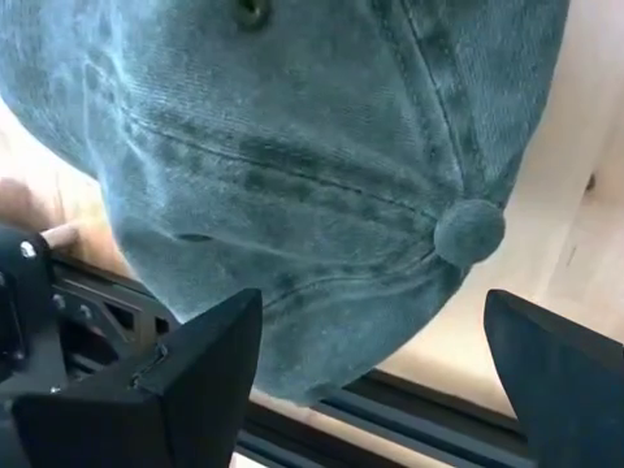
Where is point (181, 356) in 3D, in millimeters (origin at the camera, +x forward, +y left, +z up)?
(68, 21, -20)

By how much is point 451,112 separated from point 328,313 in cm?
5.8

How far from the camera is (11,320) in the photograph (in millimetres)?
269

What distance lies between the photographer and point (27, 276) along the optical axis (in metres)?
0.246

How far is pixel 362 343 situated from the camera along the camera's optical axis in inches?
4.34

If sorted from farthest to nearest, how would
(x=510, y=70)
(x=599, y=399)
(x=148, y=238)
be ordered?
(x=148, y=238) > (x=510, y=70) > (x=599, y=399)

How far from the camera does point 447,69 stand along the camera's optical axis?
0.293 ft

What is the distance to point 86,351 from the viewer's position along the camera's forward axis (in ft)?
0.835

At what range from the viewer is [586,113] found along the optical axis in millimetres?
128

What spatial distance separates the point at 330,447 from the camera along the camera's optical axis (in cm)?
20.4

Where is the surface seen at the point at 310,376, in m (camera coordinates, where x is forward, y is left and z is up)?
(0.117, 0.000, -0.040)

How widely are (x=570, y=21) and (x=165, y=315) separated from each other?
0.665 ft

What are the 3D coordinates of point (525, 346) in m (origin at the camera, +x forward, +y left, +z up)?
(0.082, -0.043, -0.023)

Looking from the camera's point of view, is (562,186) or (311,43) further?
(562,186)

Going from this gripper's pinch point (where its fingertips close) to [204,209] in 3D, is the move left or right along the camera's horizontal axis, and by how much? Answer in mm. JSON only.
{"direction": "left", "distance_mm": 42}

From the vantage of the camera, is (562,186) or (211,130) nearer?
(211,130)

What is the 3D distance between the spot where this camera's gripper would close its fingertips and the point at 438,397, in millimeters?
101

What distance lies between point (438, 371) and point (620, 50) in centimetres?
13.6

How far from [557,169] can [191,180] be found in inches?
4.59

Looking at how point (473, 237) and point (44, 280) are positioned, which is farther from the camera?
point (44, 280)

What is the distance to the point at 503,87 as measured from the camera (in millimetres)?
91

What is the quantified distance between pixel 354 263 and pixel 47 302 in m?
0.218

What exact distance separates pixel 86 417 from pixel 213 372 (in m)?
0.033

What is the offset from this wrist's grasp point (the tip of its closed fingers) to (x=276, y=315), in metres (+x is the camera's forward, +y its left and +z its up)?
(0.006, 0.025, -0.002)

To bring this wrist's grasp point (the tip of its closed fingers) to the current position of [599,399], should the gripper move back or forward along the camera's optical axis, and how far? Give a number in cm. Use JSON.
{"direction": "back", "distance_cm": 4.6}

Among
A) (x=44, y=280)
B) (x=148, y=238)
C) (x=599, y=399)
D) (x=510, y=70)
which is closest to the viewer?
(x=599, y=399)

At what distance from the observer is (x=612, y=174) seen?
0.429 feet
